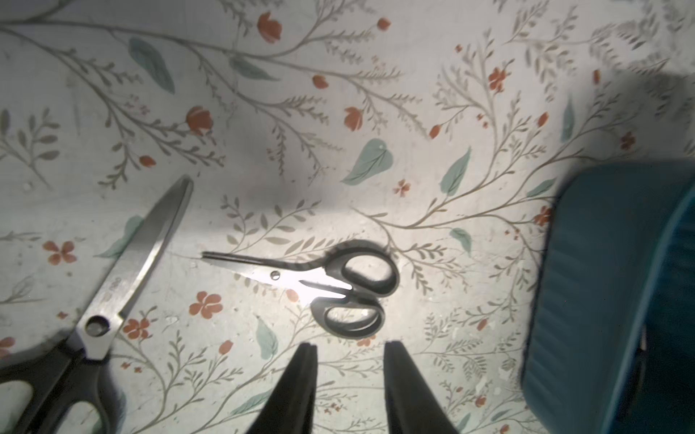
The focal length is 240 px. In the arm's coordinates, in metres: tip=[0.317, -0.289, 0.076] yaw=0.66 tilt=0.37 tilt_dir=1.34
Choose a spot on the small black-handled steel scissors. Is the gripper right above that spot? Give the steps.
Small black-handled steel scissors: pixel (319, 285)
Where the gripper would land: (319, 281)
Gap right in the image ~ -0.001 m
Gap up in the image ~ -0.003 m
Image right, in the arm's axes = (cos(yaw), sin(yaw)) = (cos(0.66), sin(0.66)) = (0.790, 0.613)
Image up, in the arm's axes = (-sin(yaw), cos(yaw)) = (-0.613, 0.790)
Move = gap right * image right + gap up * image up = -0.001 * (0.790, 0.613) + (-0.003) * (-0.613, 0.790) = (0.001, -0.003) m
Goal = tip + move = (0.317, -0.289) + (0.001, -0.003) = (0.318, -0.292) m
Distance to move = sqrt(0.001**2 + (-0.003)**2) = 0.003 m
Lined up (within 0.02 m)? 0.003 < 0.02, so yes
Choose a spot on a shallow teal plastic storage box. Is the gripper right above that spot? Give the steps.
Shallow teal plastic storage box: pixel (602, 281)
Where the gripper would land: (319, 281)
Gap right in the image ~ 0.170 m
Gap up in the image ~ -0.003 m
Image right, in the arm's axes = (cos(yaw), sin(yaw)) = (cos(0.66), sin(0.66)) = (0.790, 0.613)
Image up, in the arm's axes = (-sin(yaw), cos(yaw)) = (-0.613, 0.790)
Move = gap right * image right + gap up * image up = 0.170 * (0.790, 0.613) + (-0.003) * (-0.613, 0.790) = (0.136, 0.102) m
Goal = tip + move = (0.317, -0.289) + (0.136, 0.102) = (0.453, -0.187) m
Distance to move = sqrt(0.136**2 + 0.102**2) = 0.170 m
Lined up (within 0.02 m)? 0.170 >= 0.02, so no
